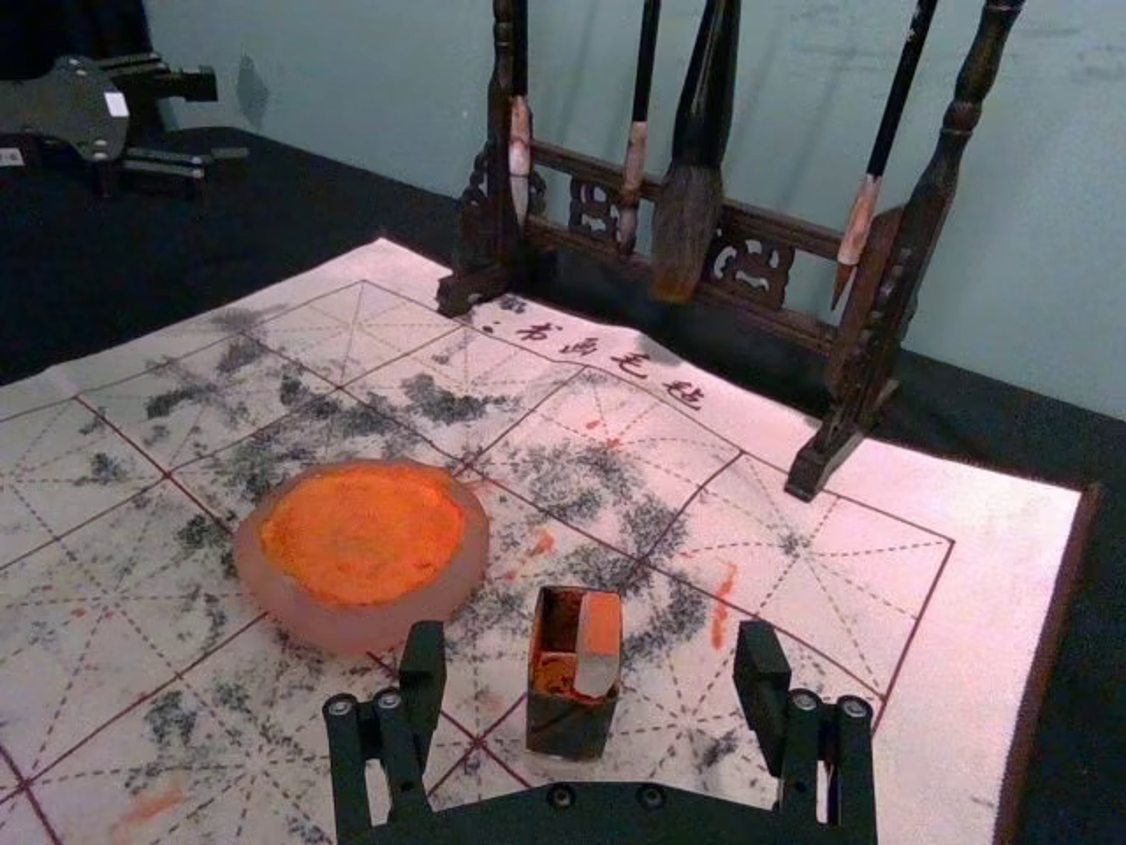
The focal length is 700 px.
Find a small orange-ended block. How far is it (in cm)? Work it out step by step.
Pixel: (600, 615)
Edges: (596, 696), (600, 592)
Size in pixels = sqrt((600 - 596)**2 + (696 - 592)**2) = 104 px
True size ~ 2.8 cm
Distance from the camera = focal length * true size / size in pixels = 700 * 2.8 / 104 = 18.8 cm
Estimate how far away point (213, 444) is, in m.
0.344
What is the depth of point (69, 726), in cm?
22.8
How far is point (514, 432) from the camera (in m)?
0.356
